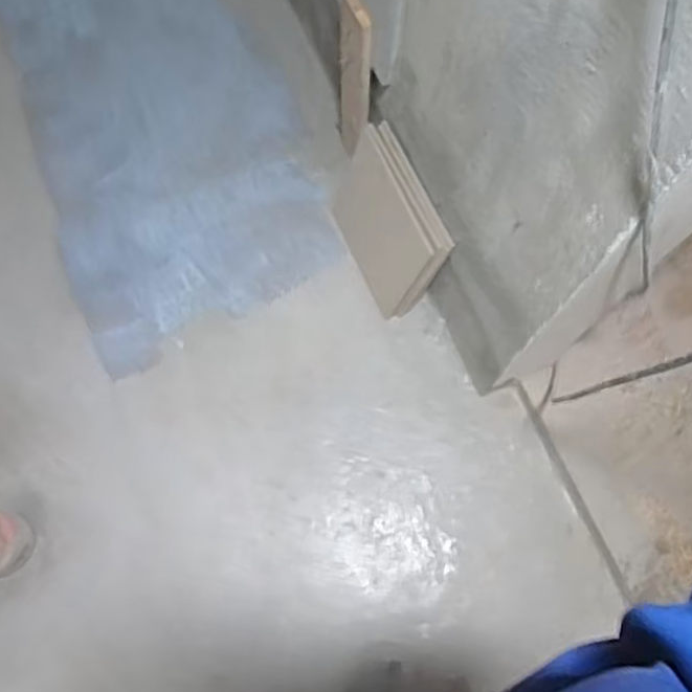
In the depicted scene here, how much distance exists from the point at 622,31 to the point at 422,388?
38.03 inches

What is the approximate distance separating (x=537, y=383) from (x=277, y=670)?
748 mm

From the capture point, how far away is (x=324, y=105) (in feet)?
5.363

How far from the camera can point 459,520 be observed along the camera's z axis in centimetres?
139.5

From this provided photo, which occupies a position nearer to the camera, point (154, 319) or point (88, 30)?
point (154, 319)

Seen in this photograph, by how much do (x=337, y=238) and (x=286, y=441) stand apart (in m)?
0.491

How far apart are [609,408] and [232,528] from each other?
806mm

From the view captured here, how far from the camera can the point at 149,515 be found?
1.404 meters

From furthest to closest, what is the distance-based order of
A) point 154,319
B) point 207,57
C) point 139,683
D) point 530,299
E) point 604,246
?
1. point 207,57
2. point 154,319
3. point 139,683
4. point 530,299
5. point 604,246

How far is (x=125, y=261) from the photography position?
1551mm

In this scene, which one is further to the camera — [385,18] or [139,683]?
[139,683]

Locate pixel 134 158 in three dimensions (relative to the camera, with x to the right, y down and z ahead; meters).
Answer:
(-0.498, -0.446, 1.621)

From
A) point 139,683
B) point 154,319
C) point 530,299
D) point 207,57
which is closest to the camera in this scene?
point 530,299

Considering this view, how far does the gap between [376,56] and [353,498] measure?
0.866 metres

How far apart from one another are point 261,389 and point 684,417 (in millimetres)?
899

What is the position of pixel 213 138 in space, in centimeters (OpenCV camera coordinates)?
(-32.0, -50.3, 163.9)

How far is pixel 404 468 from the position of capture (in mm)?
1441

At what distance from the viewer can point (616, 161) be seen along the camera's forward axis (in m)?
0.684

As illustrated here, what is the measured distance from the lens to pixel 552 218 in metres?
0.861

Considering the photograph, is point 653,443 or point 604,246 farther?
point 653,443

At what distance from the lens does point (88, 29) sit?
67.08 inches

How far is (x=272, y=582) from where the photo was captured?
1375 mm

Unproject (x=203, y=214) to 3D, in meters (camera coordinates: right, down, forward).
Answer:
(-0.329, -0.309, 1.590)
